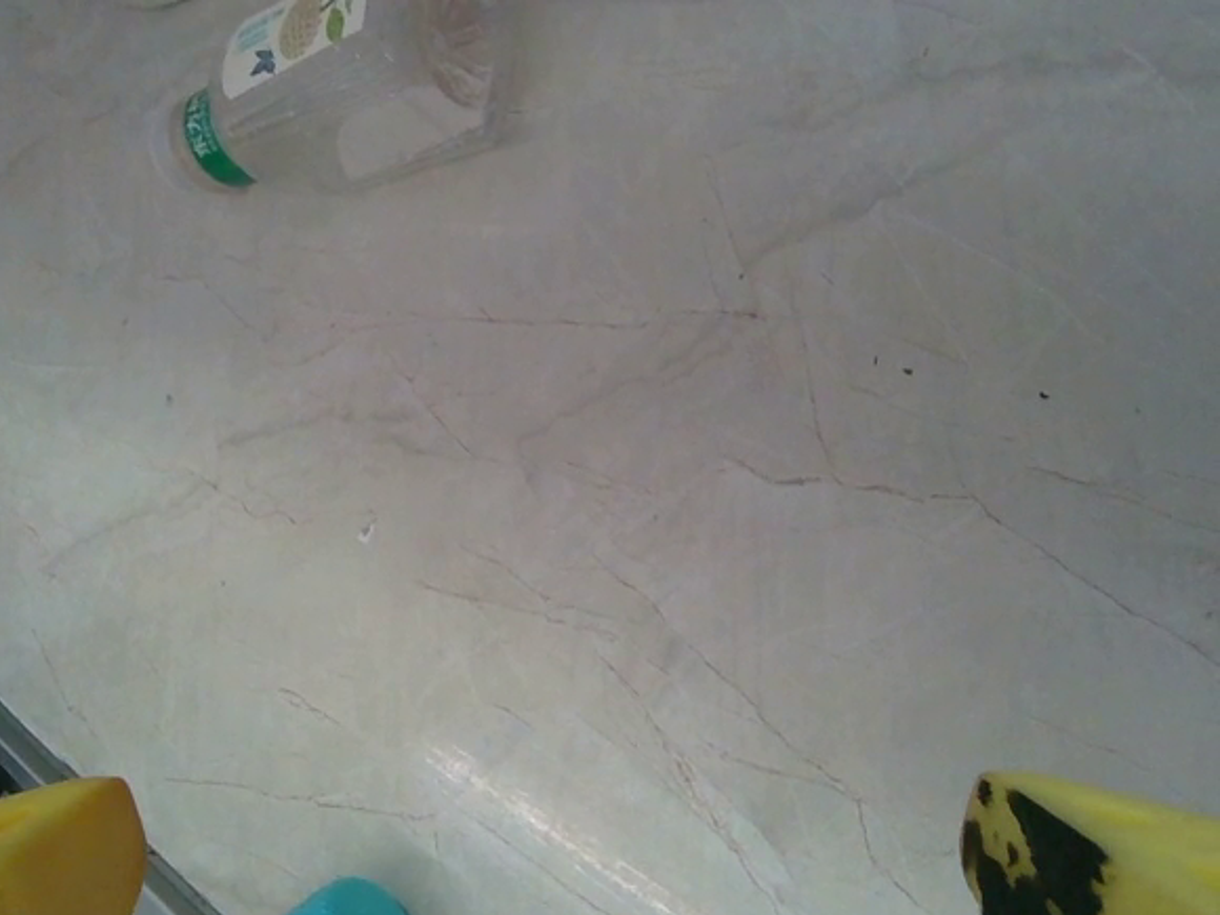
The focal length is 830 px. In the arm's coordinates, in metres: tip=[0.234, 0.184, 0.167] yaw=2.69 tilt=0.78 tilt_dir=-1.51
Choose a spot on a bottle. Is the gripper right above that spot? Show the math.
Bottle: pixel (329, 93)
Where the gripper would land: (798, 730)
Gap right in the image ≈ -0.128 m
Gap up in the image ≈ 0.209 m
Image right, in the arm's axes = (cos(yaw), sin(yaw)) = (cos(2.69), sin(2.69)) = (-0.900, 0.436)
Image up, in the arm's axes = (-sin(yaw), cos(yaw)) = (-0.436, -0.900)
Move = gap right · image right + gap up · image up = -0.128 · (-0.900, 0.436) + 0.209 · (-0.436, -0.900) = (0.024, -0.244) m
New position = tip + move = (0.234, 0.184) + (0.024, -0.244) = (0.258, -0.060) m
Distance to move = √(0.024² + (-0.244)²) = 0.245 m
Lined up (within 0.02 m)? 0.245 ≥ 0.02, so no
